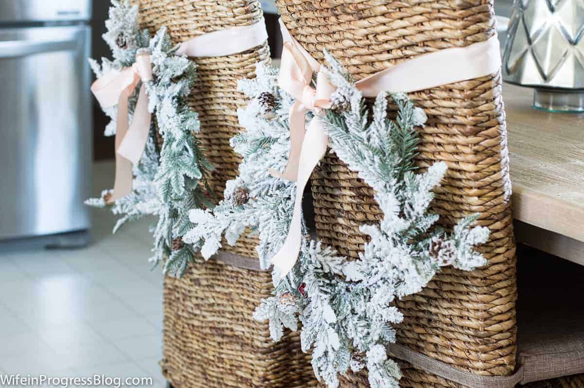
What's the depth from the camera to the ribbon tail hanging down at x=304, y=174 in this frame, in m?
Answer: around 1.843 metres
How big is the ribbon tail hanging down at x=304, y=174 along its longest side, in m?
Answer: around 0.254 metres
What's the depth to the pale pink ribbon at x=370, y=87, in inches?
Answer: around 70.4 inches
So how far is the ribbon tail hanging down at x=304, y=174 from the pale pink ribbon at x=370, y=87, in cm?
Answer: around 17.3 centimetres
